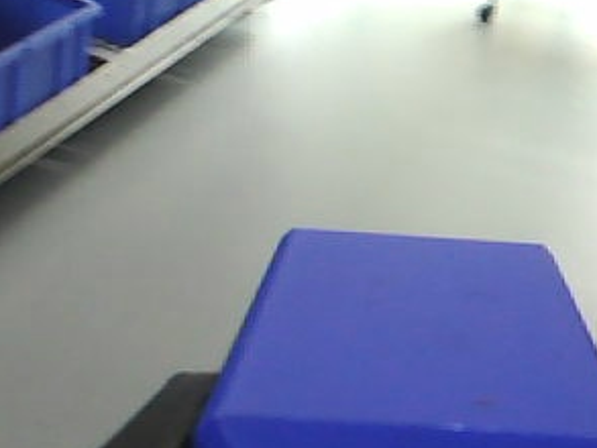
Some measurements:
**Along the viewing direction, how far away is the point at x=416, y=341 (metres)? Leave out the unit.**
0.12

**Along the viewing direction, how far away is the point at x=290, y=131 (metres)? Leave out the unit.**
2.37

**Along the viewing direction, how far away is the point at x=587, y=163 (metres)? Leave out the unit.**
2.28

**Along the viewing direction, how far away is the point at x=208, y=100 (metres)? Leave out the unit.**
2.50

**Along the viewing direction, how far away is the point at x=208, y=255 (metres)? Leave out the unit.**
1.92

**Along the viewing direction, how far away is the point at x=155, y=139 (metres)? Leave out the unit.**
2.32

**What depth does the camera see the point at x=532, y=237 at (metres)? Leave out the unit.**
2.01

